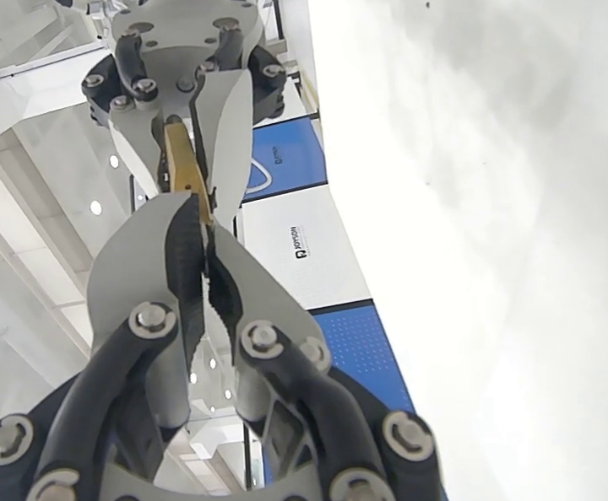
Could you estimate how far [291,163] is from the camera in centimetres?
413.9

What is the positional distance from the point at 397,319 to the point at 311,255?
2715mm

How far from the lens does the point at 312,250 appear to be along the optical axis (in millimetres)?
3263

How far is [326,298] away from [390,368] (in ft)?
2.100

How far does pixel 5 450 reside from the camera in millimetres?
60

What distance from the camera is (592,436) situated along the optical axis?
183 mm

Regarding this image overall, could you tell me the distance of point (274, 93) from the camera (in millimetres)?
204

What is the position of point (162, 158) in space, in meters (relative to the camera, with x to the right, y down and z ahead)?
(-0.060, -0.039, 0.163)

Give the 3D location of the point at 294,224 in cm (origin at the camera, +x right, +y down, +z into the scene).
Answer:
(-8.6, -22.0, 349.5)

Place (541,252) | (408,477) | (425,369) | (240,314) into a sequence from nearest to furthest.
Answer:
(408,477) < (240,314) < (541,252) < (425,369)

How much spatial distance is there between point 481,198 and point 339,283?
2781mm

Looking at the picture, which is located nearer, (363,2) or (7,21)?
(363,2)

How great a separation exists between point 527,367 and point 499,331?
28mm

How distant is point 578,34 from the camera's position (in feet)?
0.478

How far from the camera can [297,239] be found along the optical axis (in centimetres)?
335.8

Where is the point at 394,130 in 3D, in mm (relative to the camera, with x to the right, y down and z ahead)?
(78, -104, 363)

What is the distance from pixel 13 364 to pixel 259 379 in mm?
4548

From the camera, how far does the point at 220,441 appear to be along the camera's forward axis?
496.8 centimetres

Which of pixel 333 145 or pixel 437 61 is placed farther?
pixel 333 145

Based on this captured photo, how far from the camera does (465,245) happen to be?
0.904ft

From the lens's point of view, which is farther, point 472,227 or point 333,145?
point 333,145

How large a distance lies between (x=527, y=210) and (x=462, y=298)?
11.2 cm

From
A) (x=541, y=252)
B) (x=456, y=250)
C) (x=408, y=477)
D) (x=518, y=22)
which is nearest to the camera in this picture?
(x=408, y=477)
